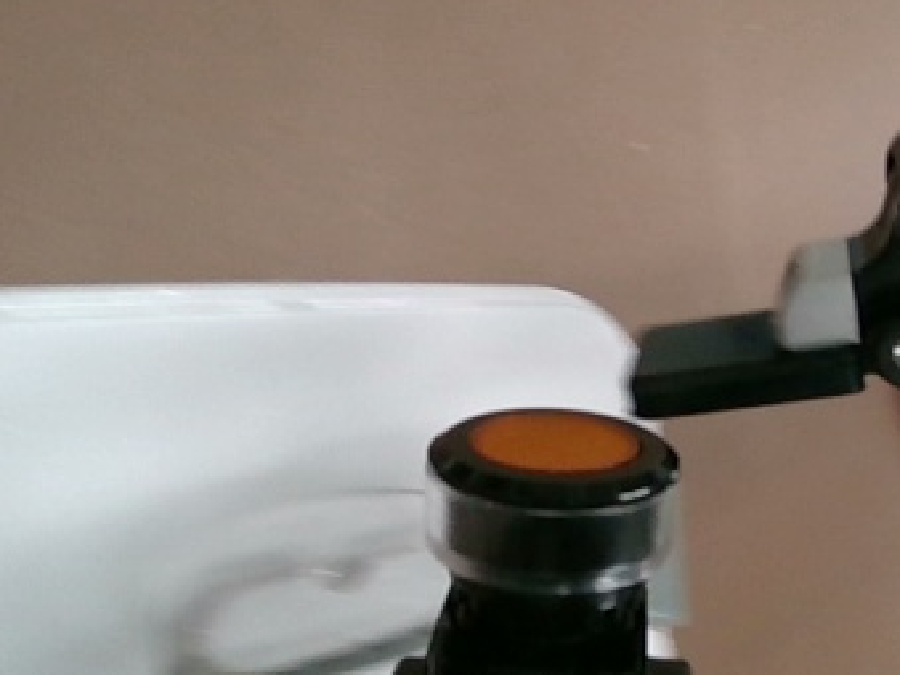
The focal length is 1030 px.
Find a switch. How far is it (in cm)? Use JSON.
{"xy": [550, 514], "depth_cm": 12.6}
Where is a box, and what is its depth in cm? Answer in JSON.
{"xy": [91, 431], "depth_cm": 29.7}
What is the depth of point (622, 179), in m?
0.67
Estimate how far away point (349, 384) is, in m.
0.36
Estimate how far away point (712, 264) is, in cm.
72.8
